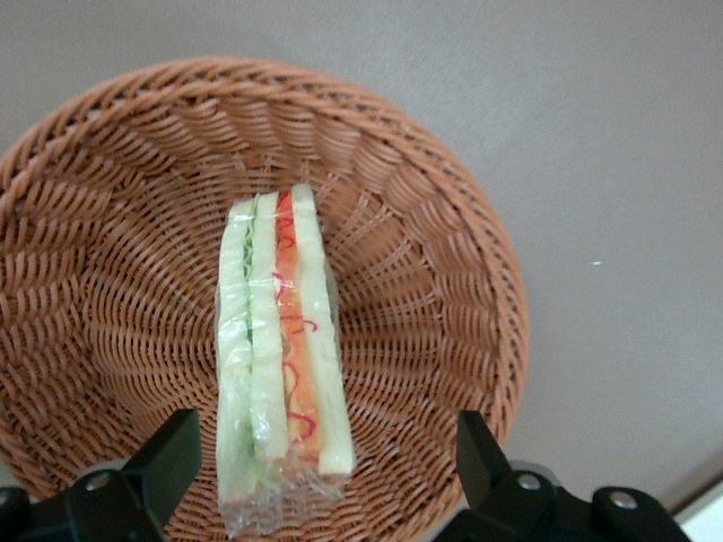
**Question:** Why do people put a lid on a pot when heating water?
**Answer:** A lid keeps the heat in, so the water boils sooner.

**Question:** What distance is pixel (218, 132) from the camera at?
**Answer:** approximately 22.0 cm

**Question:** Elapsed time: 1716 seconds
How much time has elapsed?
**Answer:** 1716 seconds have elapsed.

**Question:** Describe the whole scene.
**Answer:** A round, brown woven basket sits on a plain grey surface, with a sandwich in clear wrapping inside it. The sandwich has pale bread with green and orange-red filling showing between the slices. Two black gripper fingers reach in from the bottom edge of the picture.

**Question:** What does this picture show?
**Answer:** It shows a wrapped sandwich lying in a woven basket, with a black gripper at the bottom of the view.

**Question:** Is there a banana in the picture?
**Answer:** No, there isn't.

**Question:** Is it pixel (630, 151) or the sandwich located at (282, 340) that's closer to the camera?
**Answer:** the sandwich located at (282, 340)

